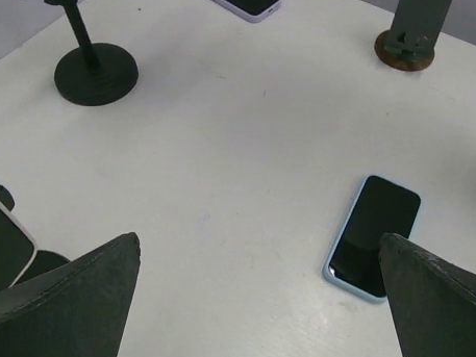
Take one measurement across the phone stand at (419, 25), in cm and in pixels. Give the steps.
Actual size ≈ 6.7 cm
Edge pixels: (394, 18), (439, 32)
Size in pixels = √((439 - 394)² + (32 - 18)²) = 47 px
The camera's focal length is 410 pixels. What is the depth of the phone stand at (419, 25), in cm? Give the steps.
Distance from the camera = focal length · actual size / size in pixels = 410 · 6.7 / 47 = 58.4 cm
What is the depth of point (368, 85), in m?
0.594
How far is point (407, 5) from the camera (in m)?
0.563
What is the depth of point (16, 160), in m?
0.496
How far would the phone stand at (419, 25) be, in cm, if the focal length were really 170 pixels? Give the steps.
Distance from the camera = focal length · actual size / size in pixels = 170 · 6.7 / 47 = 24.2 cm
